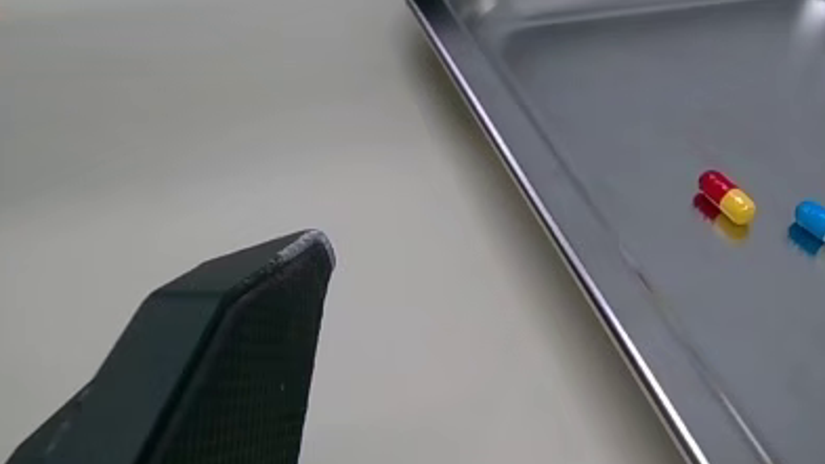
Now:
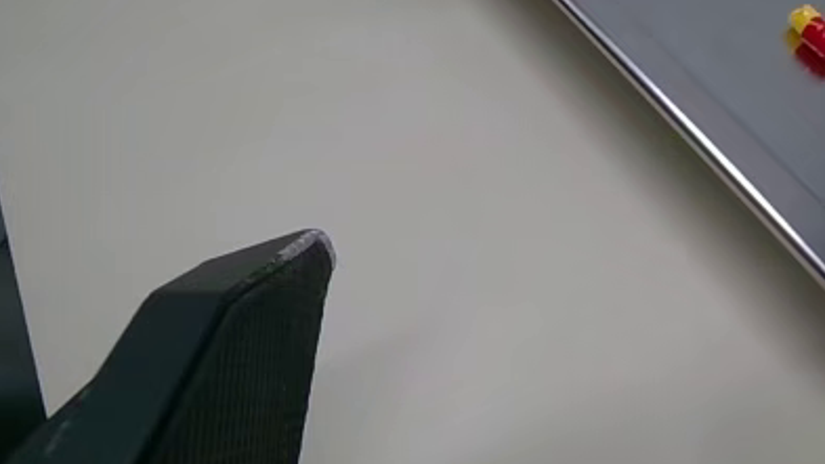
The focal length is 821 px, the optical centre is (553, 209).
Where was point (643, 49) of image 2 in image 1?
[704, 412]
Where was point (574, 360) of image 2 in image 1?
out of view
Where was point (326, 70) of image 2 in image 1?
[333, 364]
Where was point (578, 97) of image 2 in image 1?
[621, 437]
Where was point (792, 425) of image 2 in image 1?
out of view
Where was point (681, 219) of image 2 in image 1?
out of view
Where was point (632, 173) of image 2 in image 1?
out of view
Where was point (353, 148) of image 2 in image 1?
out of view
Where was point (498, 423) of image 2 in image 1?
out of view
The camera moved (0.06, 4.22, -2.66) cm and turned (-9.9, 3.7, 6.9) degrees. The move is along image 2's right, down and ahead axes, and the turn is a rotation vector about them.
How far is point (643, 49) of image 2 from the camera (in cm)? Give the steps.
In image 1: (704, 412)
Lens distortion: small
With the camera's turn undone = (704, 412) rotated by (9.9, -3.7, -6.9) degrees = (661, 250)
Disparity in y = 250 - 49 = 201 px
Pixels from centre = 250 - 209 = 41 px
Depth = (focal length * move down - pixels from centre * move ahead) / disparity = (821 * 4.22 - 41 * (-2.66)) / 201 = (3464.62 - (-109.06)) / 201 = 3573.68 / 201 = 17.8 cm
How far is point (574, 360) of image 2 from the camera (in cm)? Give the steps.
In image 1: out of view, so can't triangulate
Depth by eye ~ 15.0 cm
